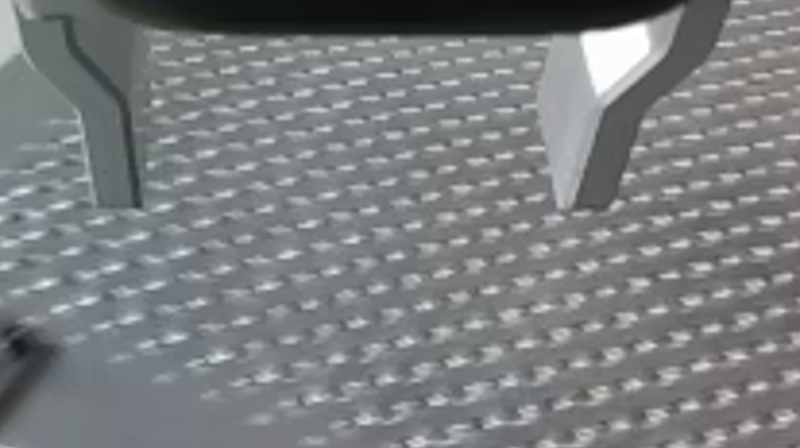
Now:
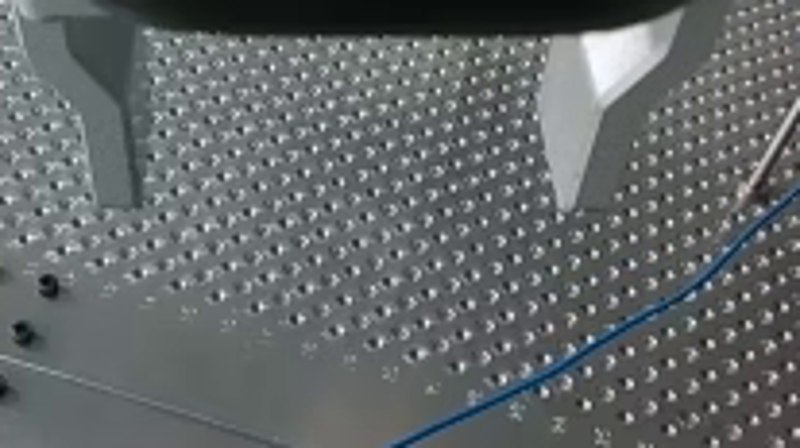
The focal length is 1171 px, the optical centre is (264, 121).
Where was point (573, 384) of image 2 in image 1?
out of view
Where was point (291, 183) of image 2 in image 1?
[794, 377]
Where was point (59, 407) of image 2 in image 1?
out of view
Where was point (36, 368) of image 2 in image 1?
out of view
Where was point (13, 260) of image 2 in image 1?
out of view
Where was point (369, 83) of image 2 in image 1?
out of view
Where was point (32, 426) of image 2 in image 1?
out of view
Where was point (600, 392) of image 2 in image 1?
out of view
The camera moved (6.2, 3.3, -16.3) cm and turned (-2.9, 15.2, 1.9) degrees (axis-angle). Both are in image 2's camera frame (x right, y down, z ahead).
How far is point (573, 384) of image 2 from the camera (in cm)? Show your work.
In image 1: out of view, so can't triangulate
Estimated depth ≈ 56.2 cm
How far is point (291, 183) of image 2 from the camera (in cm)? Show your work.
In image 1: (794, 377)
Lens distortion: small
Corrected for the turn = (794, 377) rotated by (2.9, -15.2, -1.9) degrees = (456, 287)
Parallax in x = 456 - 291 = 165 px
Pixels from centre = 456 - 264 = 192 px
Depth = (focal length × move right - pixels from centre × move ahead) / parallax = (1171 × 6.2 - 192 × (-16.3)) / 165 = (7260.2 - (-3129.6)) / 165 = 10389.8 / 165 = 63.0 cm
